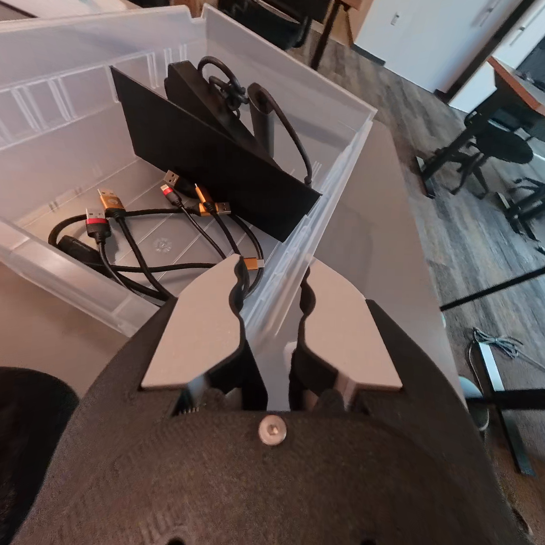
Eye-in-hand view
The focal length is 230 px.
> depth of the black divider seen at (188, 156)
Measure in mm. Format: JSON
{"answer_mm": 200}
> Compute the depth of the point at (379, 105) in camera coordinates. Measure in mm. Format: JSON
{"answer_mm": 2646}
> Please report the distance between the lens and the point at (491, 74). Measure in mm. Format: JSON
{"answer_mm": 3255}
